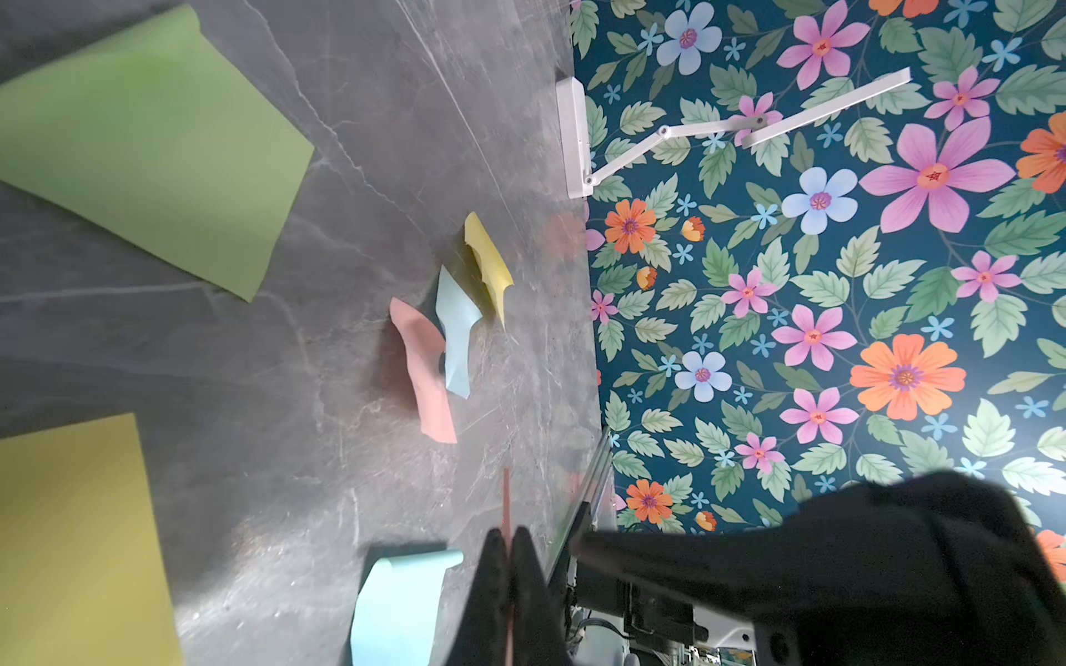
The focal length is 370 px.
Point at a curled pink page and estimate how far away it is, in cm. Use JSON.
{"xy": [423, 341], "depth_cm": 23.0}
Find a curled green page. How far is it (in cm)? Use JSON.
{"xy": [142, 135], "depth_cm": 11.4}
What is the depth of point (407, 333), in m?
0.215
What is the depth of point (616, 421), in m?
0.766
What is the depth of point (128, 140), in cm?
11.1
